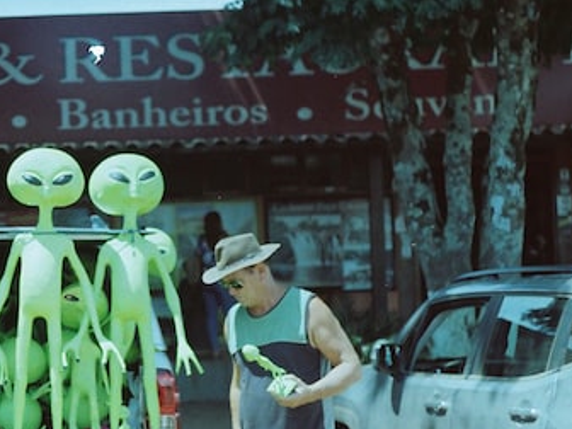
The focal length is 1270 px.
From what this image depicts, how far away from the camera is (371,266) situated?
1443 centimetres

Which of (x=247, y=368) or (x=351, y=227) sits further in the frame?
(x=351, y=227)

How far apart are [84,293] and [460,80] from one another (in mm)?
6102

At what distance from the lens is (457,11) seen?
9.71 meters

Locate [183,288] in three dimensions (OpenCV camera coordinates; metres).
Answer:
(-1.22, 0.88, 15.02)

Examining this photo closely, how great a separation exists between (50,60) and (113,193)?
7.98m

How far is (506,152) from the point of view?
33.8ft

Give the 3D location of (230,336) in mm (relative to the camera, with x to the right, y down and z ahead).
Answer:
(-233, 513, 5364)

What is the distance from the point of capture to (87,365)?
5.50m

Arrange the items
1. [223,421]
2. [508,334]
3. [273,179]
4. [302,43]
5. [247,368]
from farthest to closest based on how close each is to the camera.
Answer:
[273,179] → [223,421] → [302,43] → [508,334] → [247,368]

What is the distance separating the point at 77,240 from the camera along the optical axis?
19.7 feet

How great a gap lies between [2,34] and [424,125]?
4443mm

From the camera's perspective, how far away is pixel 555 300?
6.13m

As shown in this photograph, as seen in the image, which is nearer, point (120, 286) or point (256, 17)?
point (120, 286)

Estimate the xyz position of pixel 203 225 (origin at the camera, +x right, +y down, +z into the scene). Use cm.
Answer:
(-97, 13, 1490)

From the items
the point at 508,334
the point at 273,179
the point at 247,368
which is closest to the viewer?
the point at 247,368

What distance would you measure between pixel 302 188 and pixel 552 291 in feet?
29.5

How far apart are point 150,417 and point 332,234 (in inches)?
378

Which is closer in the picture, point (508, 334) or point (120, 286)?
point (120, 286)

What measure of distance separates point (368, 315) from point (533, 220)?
2943 millimetres

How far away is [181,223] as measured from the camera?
15.0 meters

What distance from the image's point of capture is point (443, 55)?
13170mm

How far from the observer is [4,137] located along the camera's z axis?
42.0 ft
